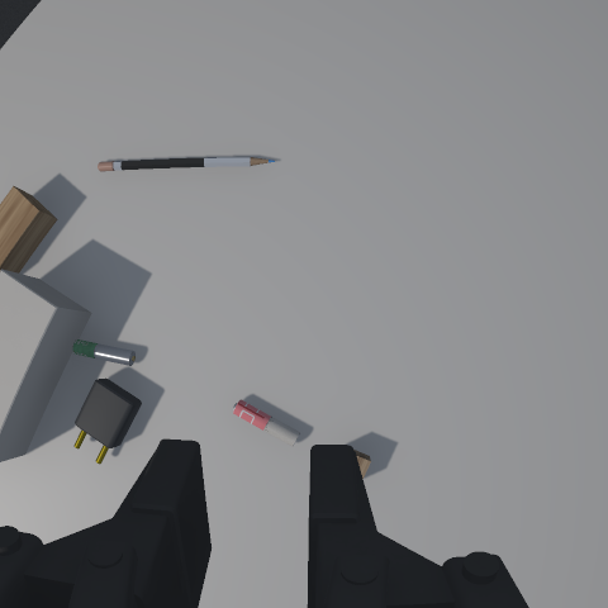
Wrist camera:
Tell me the along-axis distance from the gripper's tips to the charger seen at column 107, row 416. (Unit: mm)
The axial distance from the jaws to the charger seen at column 107, row 416 is 213 millimeters.
Tell me how the hand must move, in its own frame, to be at the pencil seen at column 181, row 162. (Unit: mm)
Expressed in the hand's own frame, the displacement to the pencil seen at column 181, row 162 is 83 millimeters left, 42 millimeters up and 291 millimeters forward.
My fingers need to get to point column 248, row 181. Left or right, up or down, forward or back, by how much each in mm?
Expressed in the hand's own frame, the displacement to point column 248, row 181 is 36 millimeters left, 28 millimeters up and 290 millimeters forward.
What two moves in the plane normal to the approach direction would put the TCP in line with the block seen at column 12, row 233 in mm?
In the plane at right angles to the fingers, the tool must move to align with the block seen at column 12, row 233 by 202 millimeters left and 2 millimeters up.
The battery seen at column 104, row 352 sits on which side of the fingers, left or right?
Relative to the end effector, the battery seen at column 104, row 352 falls on the left.
Which way should the end effector shift to line up with the charger seen at column 107, row 416, left or right?
Relative to the end effector, the charger seen at column 107, row 416 falls on the left.
Distance from the end of the fingers to the battery seen at column 266, row 422, please. (Unit: mm)
The Euclidean distance from the gripper fingertips to the battery seen at column 266, row 422 is 245 millimeters.
